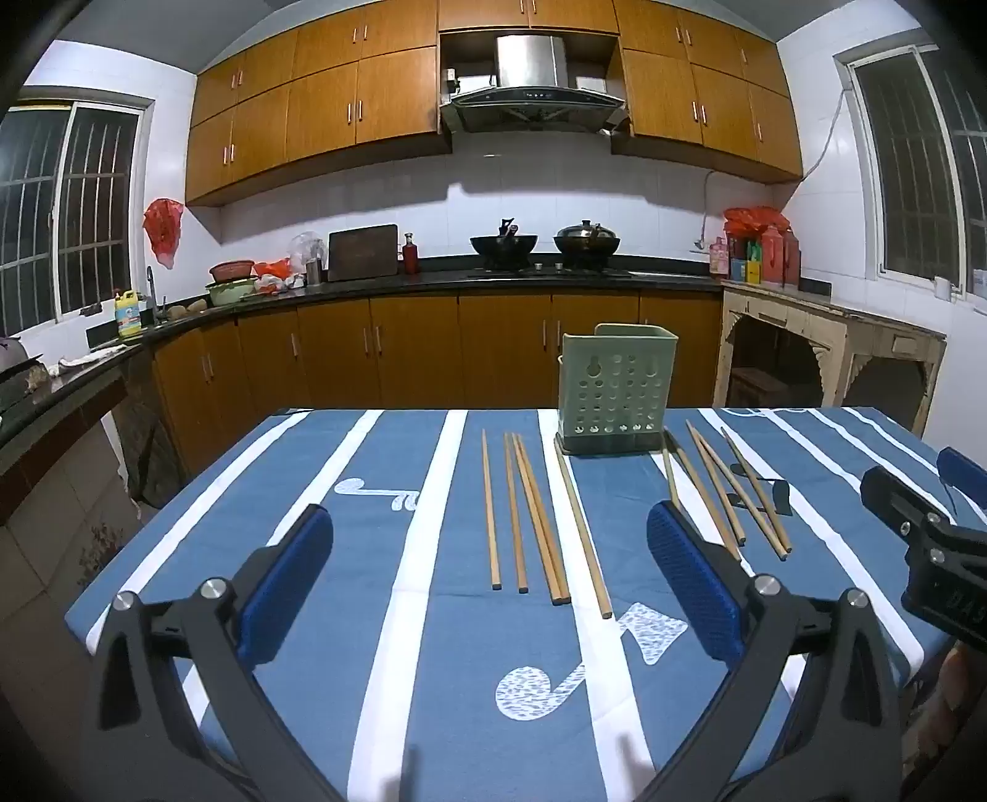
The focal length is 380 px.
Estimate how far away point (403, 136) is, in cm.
143.3
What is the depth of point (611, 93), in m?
1.497
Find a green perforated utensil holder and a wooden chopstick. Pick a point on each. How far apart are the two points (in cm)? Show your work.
Green perforated utensil holder: pixel (615, 374), depth ≈ 40.8 cm
Wooden chopstick: pixel (570, 488), depth ≈ 37.6 cm
Difference in the image plane ≈ 13.2 cm
Depth difference = 40.8 - 37.6 = 3.2 cm
Distance = √(difference in the image plane² + depth difference²) = √(13.2² + 3.2²) = 13.6 cm
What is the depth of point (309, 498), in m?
0.361
